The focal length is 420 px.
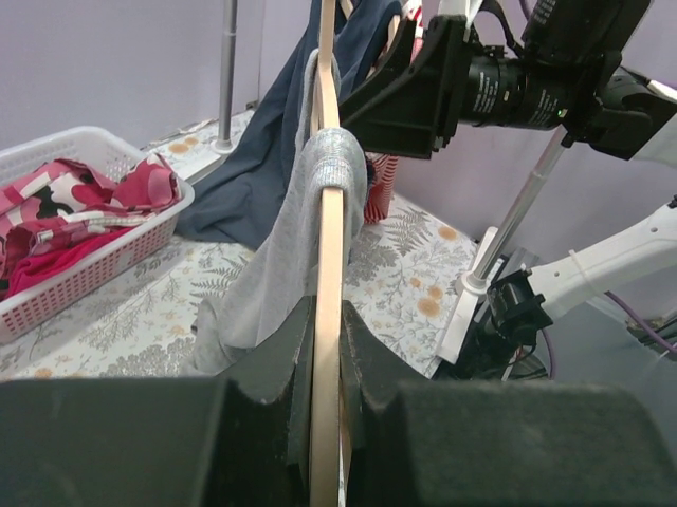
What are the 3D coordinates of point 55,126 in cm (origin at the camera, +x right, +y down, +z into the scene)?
(-47.8, -22.8, 71.3)

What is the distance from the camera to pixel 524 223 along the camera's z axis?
33.04 inches

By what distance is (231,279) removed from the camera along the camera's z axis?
2.194ft

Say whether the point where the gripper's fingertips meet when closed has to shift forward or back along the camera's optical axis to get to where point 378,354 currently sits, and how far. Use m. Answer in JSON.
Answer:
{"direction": "back", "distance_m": 0.057}

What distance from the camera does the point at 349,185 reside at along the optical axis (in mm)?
145

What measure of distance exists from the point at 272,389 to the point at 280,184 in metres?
0.743

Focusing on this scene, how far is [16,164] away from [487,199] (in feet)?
2.736

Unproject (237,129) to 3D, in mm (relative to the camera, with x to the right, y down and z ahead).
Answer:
(-219, -303, 978)

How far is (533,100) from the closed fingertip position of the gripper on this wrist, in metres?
0.282

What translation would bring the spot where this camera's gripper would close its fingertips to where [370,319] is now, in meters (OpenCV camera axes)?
(0.067, 0.082, 0.522)

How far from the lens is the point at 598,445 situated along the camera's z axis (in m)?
0.030

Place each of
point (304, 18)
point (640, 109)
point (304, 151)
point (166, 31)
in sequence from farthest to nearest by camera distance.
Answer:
point (304, 18) → point (166, 31) → point (640, 109) → point (304, 151)

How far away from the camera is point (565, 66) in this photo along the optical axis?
31.3 centimetres

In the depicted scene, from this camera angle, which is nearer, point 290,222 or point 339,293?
point 339,293

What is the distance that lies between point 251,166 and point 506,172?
0.496m

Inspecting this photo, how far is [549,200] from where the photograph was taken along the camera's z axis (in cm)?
78.5

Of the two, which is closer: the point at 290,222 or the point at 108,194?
the point at 290,222

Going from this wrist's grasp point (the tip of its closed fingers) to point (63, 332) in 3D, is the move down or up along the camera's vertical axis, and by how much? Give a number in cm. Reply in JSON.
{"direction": "down", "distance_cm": 8.2}

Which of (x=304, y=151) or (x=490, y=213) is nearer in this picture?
(x=304, y=151)

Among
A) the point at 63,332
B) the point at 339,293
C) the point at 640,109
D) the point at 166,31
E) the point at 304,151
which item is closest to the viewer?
the point at 339,293

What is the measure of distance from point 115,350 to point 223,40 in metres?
0.533

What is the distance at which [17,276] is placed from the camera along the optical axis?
45.4 cm

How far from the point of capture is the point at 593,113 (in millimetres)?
326

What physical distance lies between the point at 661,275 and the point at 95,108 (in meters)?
1.078

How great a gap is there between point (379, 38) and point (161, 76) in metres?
0.548

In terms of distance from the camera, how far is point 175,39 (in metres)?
0.815

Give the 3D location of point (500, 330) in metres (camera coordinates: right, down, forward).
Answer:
(0.245, 0.105, 0.594)
